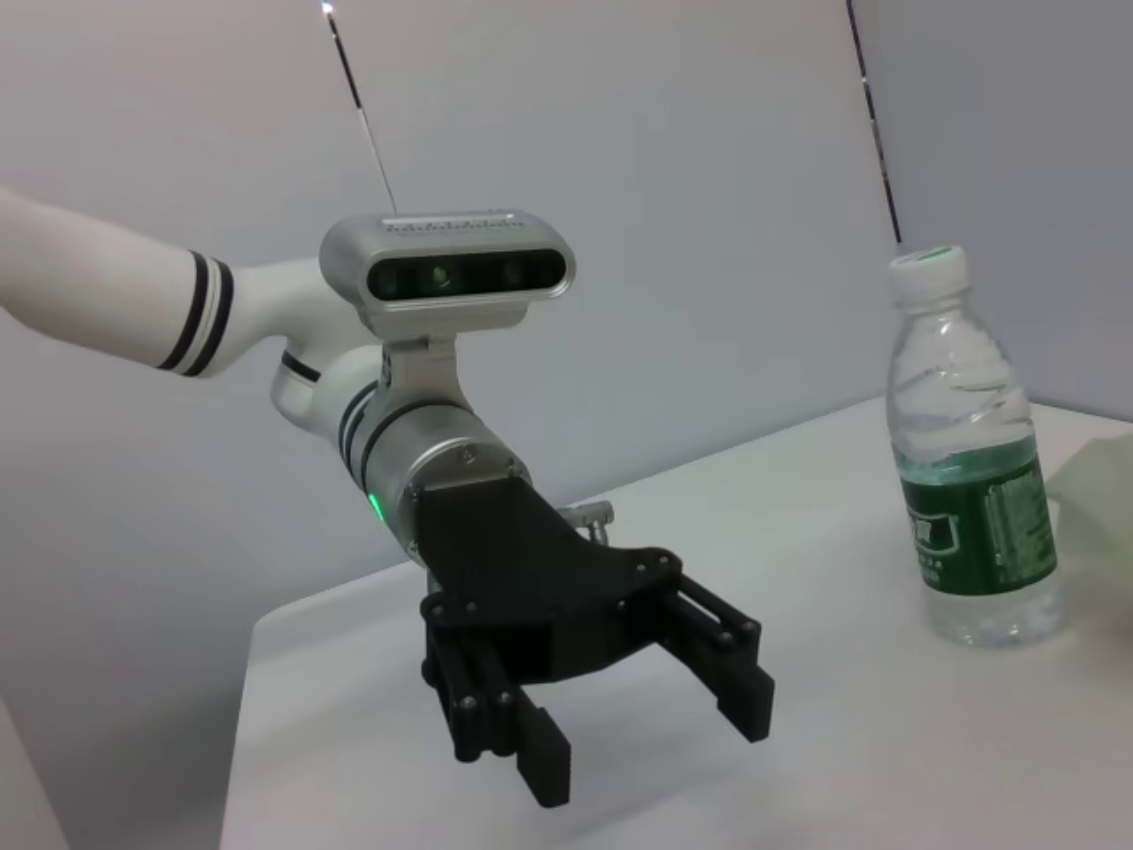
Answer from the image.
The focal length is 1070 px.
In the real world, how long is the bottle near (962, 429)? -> It measures roughly 17.7 cm.
